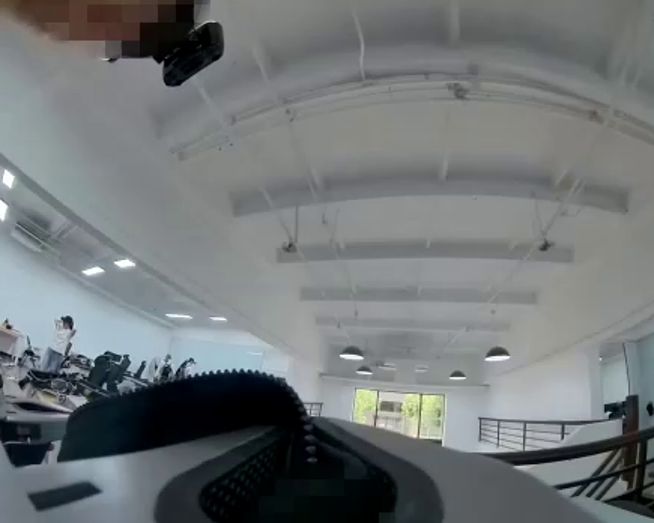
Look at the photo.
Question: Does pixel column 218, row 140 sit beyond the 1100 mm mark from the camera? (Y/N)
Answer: Y.

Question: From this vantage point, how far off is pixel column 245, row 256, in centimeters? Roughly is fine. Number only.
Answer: 369

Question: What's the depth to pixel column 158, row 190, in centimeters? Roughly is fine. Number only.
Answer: 214

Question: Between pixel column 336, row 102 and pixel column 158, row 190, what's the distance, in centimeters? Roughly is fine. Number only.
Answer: 201

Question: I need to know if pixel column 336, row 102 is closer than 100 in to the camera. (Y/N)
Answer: Y.

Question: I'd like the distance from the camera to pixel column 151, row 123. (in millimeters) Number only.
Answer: 1942

